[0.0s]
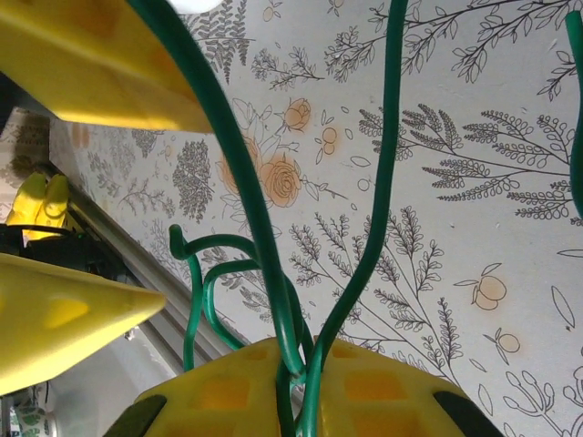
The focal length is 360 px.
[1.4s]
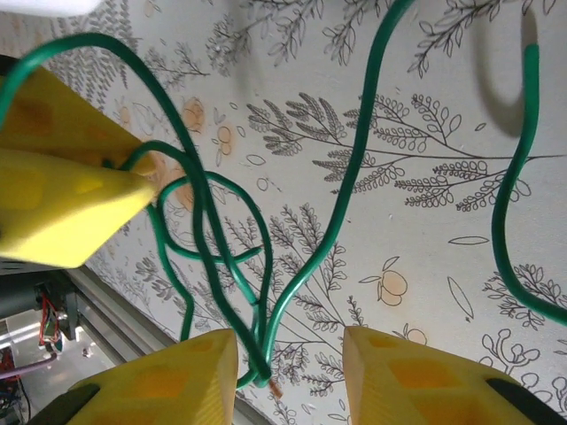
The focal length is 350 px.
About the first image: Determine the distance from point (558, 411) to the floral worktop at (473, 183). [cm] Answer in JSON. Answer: {"result_cm": 8.3}
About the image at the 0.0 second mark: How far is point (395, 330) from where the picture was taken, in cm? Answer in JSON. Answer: {"result_cm": 16.1}
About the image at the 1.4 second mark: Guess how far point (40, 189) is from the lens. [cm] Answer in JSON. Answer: {"result_cm": 8.2}
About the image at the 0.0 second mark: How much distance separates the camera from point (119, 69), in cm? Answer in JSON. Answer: {"result_cm": 7.0}
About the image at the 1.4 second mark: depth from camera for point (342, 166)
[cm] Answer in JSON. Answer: {"result_cm": 12.6}
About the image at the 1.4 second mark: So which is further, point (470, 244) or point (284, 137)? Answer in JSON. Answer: {"result": "point (284, 137)"}
